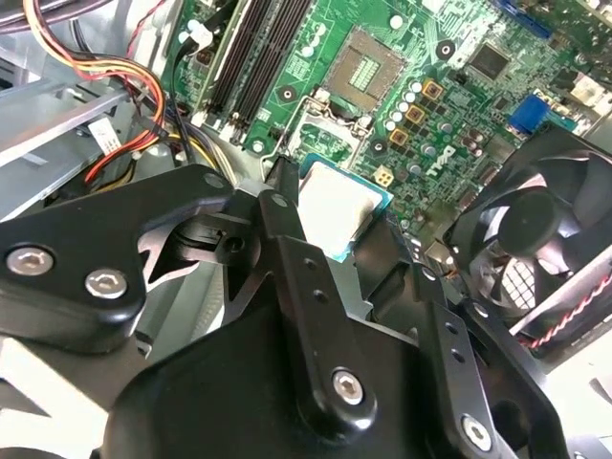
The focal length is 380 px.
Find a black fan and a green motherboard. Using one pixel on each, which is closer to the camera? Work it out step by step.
Black fan: at (538, 224), depth ≈ 18.6 cm
Green motherboard: at (427, 76), depth ≈ 25.1 cm
Depths: 18.6 < 25.1
Closer: black fan
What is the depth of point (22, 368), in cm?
6.0
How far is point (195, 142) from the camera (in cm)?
27.4
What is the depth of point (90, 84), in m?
0.262
